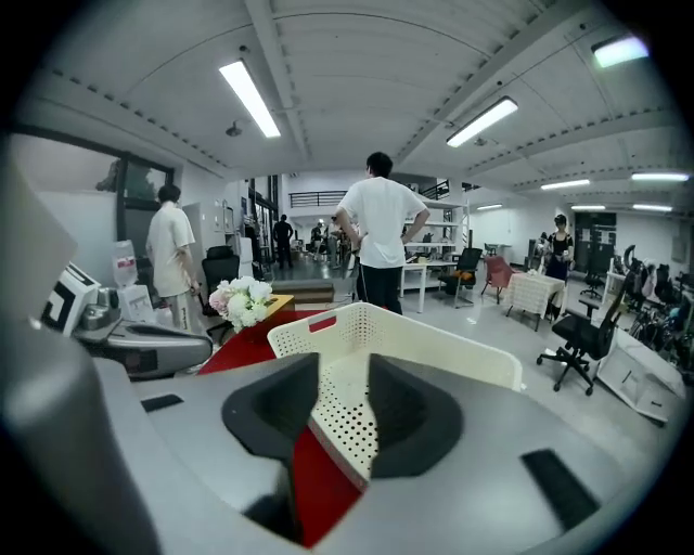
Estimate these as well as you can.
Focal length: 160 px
Operator: So how far away from us is the surface at (311, 178) in this picture?
[A] 4.76 meters
[B] 2.45 meters
[C] 0.65 meters
[D] 1.27 meters
Robot: [A] 4.76 meters
Operator: How far away does the surface at (328, 155) sit from the point where this was shot?
[A] 5.38 meters
[B] 2.88 meters
Robot: [B] 2.88 meters
Operator: what is distance of the surface at (323, 283) to the camera
[A] 13.93 meters
[B] 6.88 meters
[C] 3.40 meters
[D] 1.68 meters
Robot: [C] 3.40 meters
Operator: For my depth test, please say which of the surface at (475, 293) and the surface at (248, 147) is the farther object.
[A] the surface at (248, 147)
[B] the surface at (475, 293)
Robot: [B] the surface at (475, 293)
Operator: dist the surface at (328, 155) to the surface at (475, 293)?
[A] 4.15 meters
[B] 1.89 meters
Robot: [A] 4.15 meters
Operator: Say the depth of the surface at (401, 353).
[A] 0.33 meters
[B] 0.19 meters
[C] 1.05 meters
[D] 0.59 meters
Robot: [A] 0.33 meters
Operator: How far does the camera sit from the surface at (270, 275)?
[A] 1.60 meters
[B] 2.52 meters
[C] 1.02 meters
[D] 3.96 meters
Robot: [D] 3.96 meters
